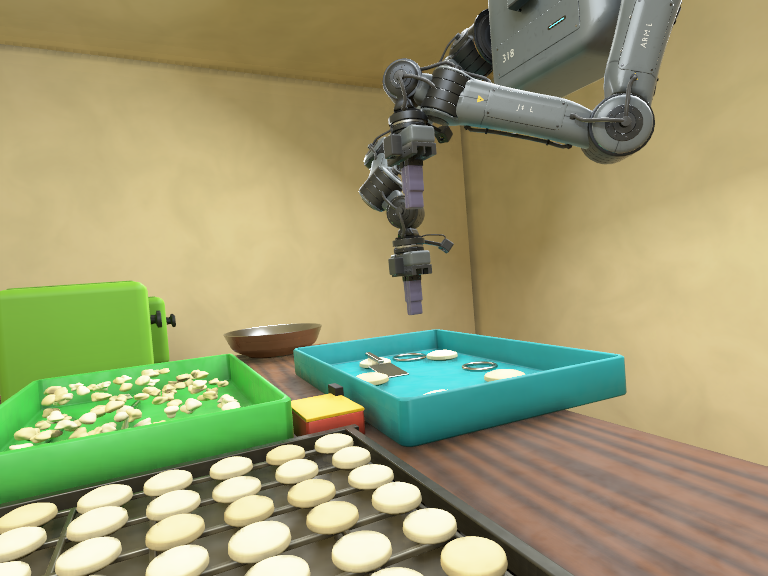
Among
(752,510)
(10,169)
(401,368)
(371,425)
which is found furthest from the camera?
(10,169)

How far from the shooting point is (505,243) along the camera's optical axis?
3639mm

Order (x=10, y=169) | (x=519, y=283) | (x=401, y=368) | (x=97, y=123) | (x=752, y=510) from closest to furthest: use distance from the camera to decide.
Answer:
(x=752, y=510) → (x=401, y=368) → (x=10, y=169) → (x=97, y=123) → (x=519, y=283)

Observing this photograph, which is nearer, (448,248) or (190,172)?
(448,248)

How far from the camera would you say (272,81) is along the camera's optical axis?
3.28 meters

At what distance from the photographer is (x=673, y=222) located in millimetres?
2461

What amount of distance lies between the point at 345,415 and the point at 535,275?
2749 mm

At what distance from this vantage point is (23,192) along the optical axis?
2651 mm

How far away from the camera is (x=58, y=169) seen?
272.4cm

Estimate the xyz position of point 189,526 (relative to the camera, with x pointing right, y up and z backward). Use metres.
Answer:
(-0.225, -0.276, -0.544)

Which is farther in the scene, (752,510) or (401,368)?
(401,368)

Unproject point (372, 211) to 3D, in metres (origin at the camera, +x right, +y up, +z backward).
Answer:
(-0.088, 0.587, -3.601)

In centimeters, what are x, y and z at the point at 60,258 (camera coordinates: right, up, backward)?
(-187.6, 17.1, -272.3)

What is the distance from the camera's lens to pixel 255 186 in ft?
10.55

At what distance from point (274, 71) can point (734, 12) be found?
2.59 m

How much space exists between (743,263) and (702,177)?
0.46 metres

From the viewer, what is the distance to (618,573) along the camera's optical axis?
0.47 meters

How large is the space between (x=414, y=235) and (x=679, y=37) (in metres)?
2.28

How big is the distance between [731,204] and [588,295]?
950 mm

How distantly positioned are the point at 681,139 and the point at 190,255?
288.9 cm

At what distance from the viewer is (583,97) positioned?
289.5cm

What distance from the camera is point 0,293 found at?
1.35 metres

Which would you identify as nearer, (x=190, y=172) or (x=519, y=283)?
(x=190, y=172)
